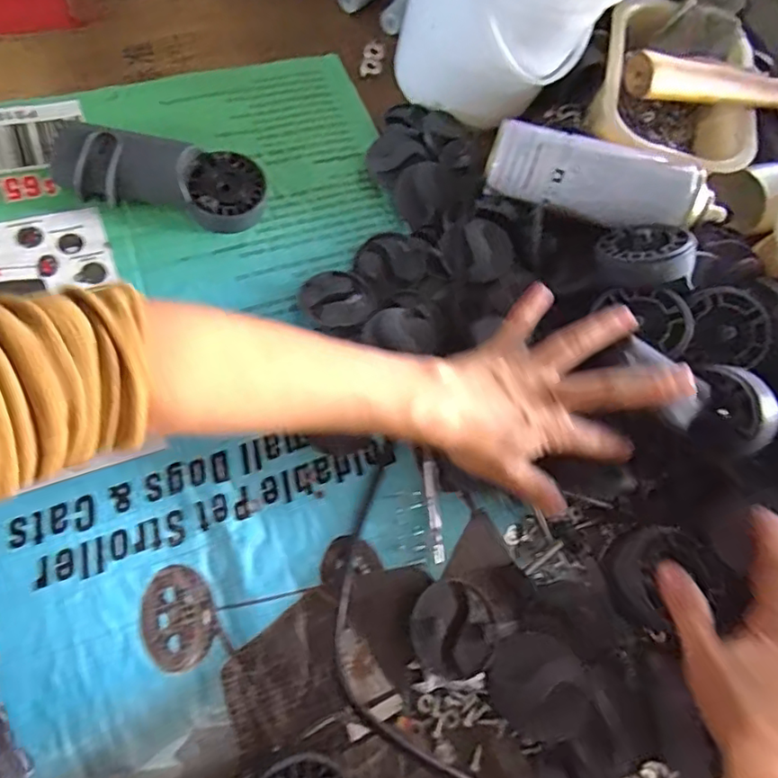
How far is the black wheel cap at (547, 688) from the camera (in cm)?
34.4
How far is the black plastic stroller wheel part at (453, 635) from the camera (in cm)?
35.5
